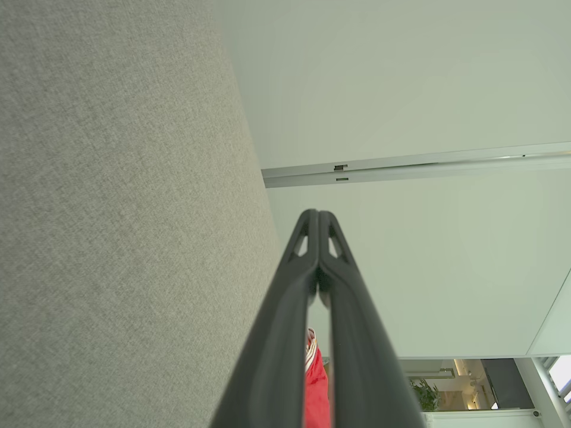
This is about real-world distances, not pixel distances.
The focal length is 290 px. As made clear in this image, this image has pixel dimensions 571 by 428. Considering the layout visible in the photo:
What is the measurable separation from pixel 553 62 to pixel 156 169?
683 millimetres

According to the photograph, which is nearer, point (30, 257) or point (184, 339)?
point (30, 257)

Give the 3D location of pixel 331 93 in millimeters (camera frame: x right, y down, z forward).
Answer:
(99, -260, 605)

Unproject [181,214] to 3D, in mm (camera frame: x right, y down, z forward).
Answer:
(-82, 0, 237)

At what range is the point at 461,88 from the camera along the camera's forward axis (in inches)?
20.55

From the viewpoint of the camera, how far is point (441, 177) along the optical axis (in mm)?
654

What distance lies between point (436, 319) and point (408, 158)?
65.0cm

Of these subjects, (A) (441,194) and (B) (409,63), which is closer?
(B) (409,63)

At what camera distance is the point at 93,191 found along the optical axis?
0.161m

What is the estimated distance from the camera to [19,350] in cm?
12.7

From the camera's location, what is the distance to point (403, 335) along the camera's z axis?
3.417ft

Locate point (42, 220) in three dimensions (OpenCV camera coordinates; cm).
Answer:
(-11.0, 0.3, 13.6)

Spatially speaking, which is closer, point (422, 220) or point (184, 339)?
point (184, 339)

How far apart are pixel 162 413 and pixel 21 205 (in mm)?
164

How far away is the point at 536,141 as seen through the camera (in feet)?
1.825

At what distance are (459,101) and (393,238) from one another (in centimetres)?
38.7

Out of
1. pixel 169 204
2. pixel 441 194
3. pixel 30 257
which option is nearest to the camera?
pixel 30 257

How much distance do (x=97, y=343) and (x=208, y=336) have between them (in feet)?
0.379

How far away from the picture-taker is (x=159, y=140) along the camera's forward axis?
0.699ft

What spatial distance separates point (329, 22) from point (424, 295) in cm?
81.6

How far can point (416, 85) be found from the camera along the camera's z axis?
535 mm

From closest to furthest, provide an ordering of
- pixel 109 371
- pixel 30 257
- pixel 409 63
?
1. pixel 30 257
2. pixel 109 371
3. pixel 409 63

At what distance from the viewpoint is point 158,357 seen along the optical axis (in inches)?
8.07
